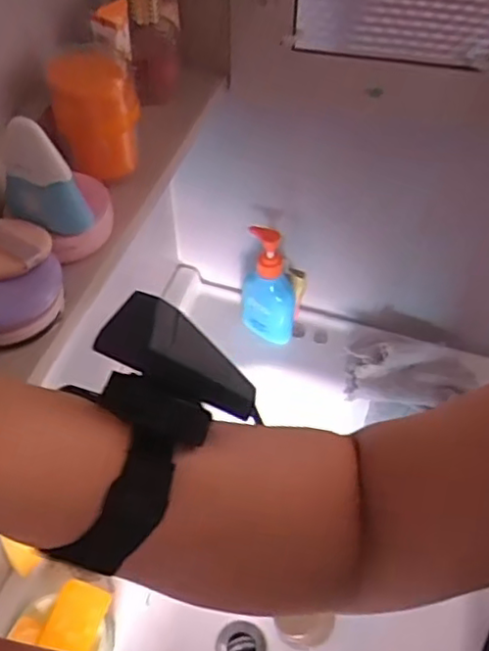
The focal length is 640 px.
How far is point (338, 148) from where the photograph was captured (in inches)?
25.92

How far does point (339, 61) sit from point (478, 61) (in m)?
0.11

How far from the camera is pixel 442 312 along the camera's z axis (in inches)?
32.10

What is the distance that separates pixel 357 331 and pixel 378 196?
0.21 m

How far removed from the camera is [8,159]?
394 millimetres

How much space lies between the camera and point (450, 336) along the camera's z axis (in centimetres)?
83.4

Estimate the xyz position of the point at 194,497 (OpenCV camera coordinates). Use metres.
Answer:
(-0.020, 0.070, 0.256)

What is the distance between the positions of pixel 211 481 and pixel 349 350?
0.56m

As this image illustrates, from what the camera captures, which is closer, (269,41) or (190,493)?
(190,493)

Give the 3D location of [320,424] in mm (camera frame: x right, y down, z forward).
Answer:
(99, 129, 831)

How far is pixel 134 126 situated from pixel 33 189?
0.25m

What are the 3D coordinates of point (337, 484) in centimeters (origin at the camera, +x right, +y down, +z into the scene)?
(4.6, 7.9, 31.6)

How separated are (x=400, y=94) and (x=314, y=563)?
0.43 meters

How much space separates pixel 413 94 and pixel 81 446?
1.538ft

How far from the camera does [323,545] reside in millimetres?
306

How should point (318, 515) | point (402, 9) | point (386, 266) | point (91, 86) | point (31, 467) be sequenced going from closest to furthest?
point (31, 467), point (318, 515), point (402, 9), point (91, 86), point (386, 266)

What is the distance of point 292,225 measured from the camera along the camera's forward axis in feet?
2.59

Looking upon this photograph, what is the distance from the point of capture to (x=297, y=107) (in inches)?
23.97

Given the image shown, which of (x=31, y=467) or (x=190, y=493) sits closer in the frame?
(x=31, y=467)

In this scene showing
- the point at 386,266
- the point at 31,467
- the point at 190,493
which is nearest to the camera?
the point at 31,467

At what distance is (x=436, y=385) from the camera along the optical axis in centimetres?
79.3

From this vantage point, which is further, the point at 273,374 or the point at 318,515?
the point at 273,374

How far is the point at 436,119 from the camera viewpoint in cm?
59.3
